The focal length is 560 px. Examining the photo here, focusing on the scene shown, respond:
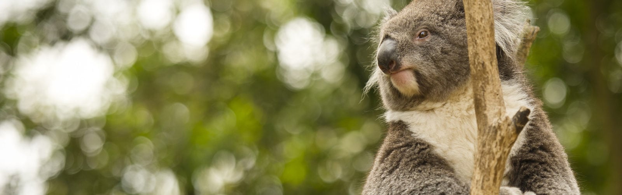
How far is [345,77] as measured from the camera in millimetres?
9367

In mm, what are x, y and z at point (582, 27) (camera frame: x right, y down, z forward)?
(4390, -1122, 9047)

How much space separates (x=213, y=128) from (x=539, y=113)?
600cm

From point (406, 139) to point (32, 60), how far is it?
997cm

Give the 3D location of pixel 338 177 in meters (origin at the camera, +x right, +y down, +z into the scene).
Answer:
(0.48, 1.37, 9.64)

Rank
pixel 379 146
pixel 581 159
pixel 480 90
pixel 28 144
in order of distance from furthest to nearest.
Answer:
1. pixel 28 144
2. pixel 581 159
3. pixel 379 146
4. pixel 480 90

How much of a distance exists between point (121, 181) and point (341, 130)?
504 centimetres

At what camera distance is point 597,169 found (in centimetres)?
927

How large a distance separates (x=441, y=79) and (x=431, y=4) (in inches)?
20.5

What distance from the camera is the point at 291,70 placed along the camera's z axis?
11.4 m

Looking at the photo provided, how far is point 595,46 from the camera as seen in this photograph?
8375 mm

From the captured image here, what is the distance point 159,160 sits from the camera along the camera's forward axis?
33.9 feet

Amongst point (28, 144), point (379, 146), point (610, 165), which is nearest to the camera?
point (379, 146)

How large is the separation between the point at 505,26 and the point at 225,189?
6245mm

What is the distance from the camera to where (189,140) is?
843 cm

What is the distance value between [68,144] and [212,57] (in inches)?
153

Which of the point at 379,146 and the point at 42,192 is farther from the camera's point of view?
the point at 42,192

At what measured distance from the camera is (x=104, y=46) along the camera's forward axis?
1050cm

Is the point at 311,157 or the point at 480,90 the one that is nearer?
the point at 480,90

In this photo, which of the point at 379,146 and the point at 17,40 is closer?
the point at 379,146

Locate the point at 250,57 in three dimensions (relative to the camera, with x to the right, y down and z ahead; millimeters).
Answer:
(-1287, -840, 11914)

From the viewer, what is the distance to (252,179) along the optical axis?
905cm

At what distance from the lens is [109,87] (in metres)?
14.0
